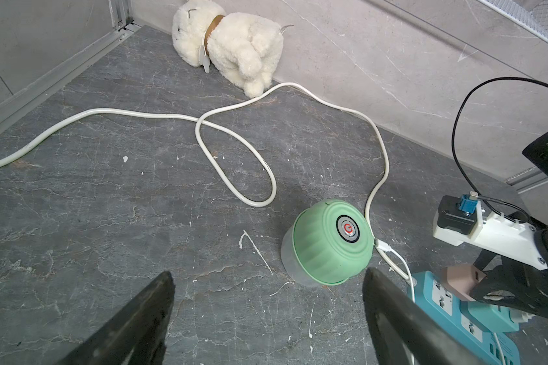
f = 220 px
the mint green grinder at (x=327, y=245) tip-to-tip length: 11.8 centimeters
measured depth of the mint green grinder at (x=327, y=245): 22.8 centimeters
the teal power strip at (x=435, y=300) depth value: 32.3 centimeters
